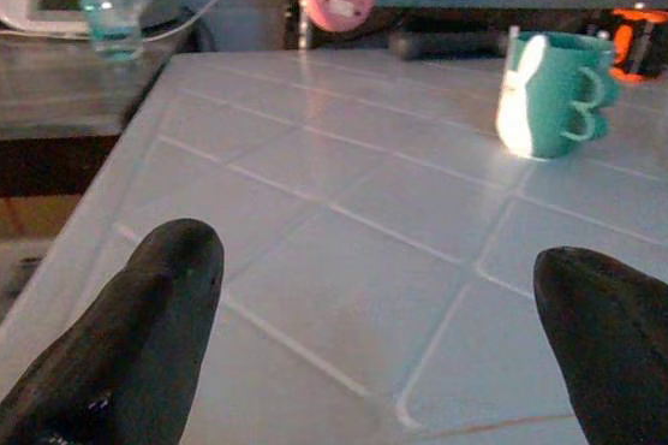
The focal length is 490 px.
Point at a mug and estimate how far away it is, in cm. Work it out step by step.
Pixel: (552, 94)
Edge pixels: (500, 89), (612, 103)
Size in the image = √((612 - 500)² + (103 - 89)²) = 113 px
Real size ≈ 8.6 cm
Depth = focal length · real size / size in the image = 490 · 8.6 / 113 = 37.3 cm
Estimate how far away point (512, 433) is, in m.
0.18
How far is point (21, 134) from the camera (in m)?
0.47
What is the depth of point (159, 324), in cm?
6.9
